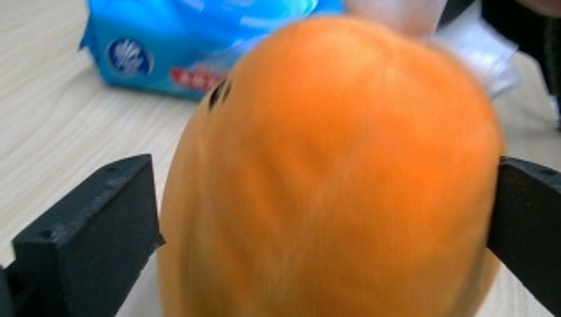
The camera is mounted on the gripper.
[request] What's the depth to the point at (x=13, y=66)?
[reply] Around 0.311 meters.
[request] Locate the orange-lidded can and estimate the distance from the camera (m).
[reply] Orange-lidded can not found.
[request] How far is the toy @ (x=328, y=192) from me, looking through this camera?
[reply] Around 0.088 meters.
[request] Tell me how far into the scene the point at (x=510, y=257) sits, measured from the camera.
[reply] Around 0.088 meters.
